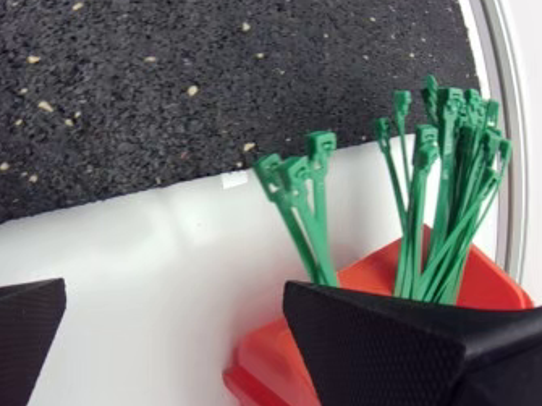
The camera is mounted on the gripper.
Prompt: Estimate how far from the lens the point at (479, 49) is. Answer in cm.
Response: 37.9 cm

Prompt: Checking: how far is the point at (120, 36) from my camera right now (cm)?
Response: 13.4 cm

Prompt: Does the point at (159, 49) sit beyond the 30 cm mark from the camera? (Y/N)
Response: N

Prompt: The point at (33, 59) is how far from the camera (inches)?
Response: 4.5 in

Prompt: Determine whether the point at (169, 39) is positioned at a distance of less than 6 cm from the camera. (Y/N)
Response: N

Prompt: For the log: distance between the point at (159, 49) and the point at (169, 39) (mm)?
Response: 7 mm

